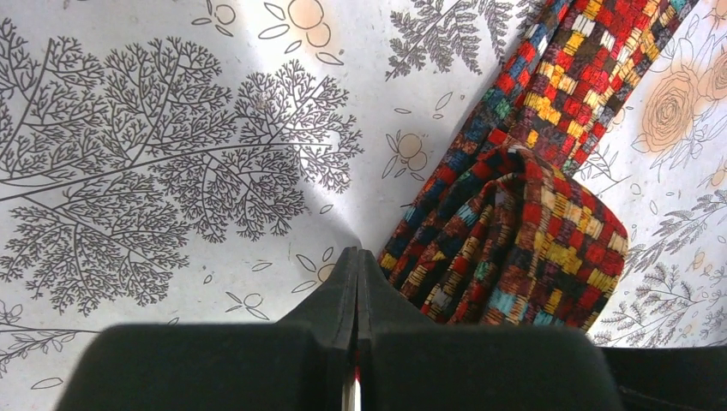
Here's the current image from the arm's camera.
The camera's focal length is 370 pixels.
Euclidean distance, fingertips → the red-orange patchwork fabric necktie?
Answer:
approx 5.7 centimetres
